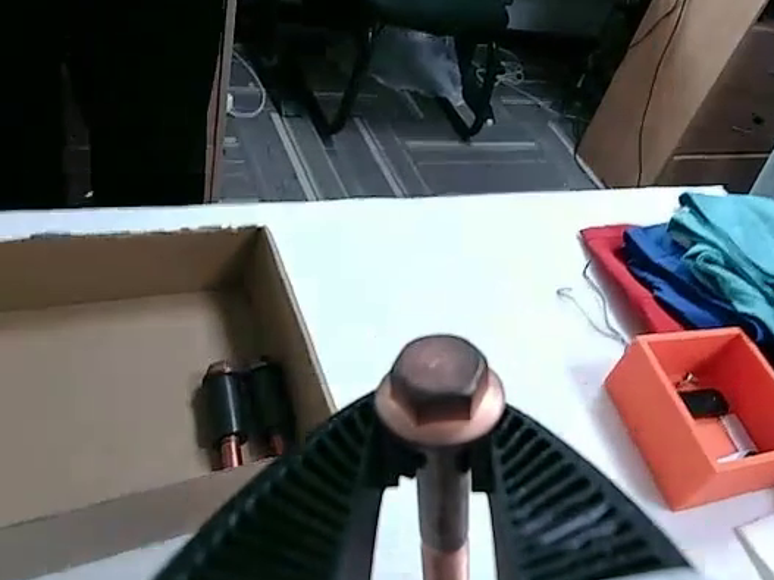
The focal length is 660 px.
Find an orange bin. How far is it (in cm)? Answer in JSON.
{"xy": [680, 445], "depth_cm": 41.0}
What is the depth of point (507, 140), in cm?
193.6
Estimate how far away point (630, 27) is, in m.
2.01
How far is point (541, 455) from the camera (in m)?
0.10
